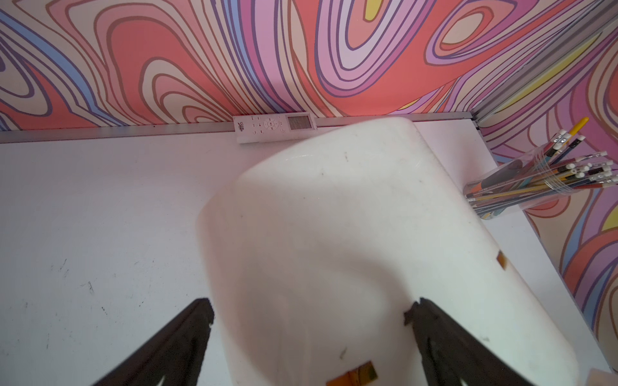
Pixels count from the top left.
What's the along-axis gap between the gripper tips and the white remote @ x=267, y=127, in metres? ~0.339 metres
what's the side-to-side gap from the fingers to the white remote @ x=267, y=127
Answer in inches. left 3.1 inches
